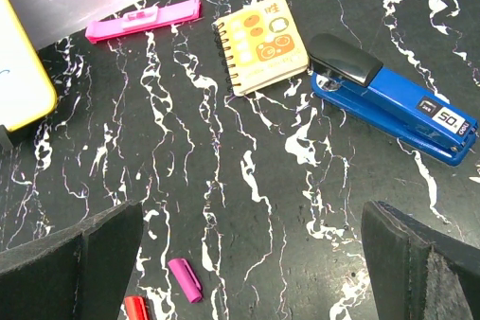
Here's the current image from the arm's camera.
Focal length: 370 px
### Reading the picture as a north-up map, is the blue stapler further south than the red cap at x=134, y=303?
No.

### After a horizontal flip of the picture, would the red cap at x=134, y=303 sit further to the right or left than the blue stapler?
Right.

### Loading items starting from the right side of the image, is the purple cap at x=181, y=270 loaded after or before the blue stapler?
After.

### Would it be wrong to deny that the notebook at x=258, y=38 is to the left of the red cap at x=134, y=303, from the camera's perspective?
No.

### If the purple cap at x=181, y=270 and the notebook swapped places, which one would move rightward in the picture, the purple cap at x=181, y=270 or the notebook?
The purple cap.

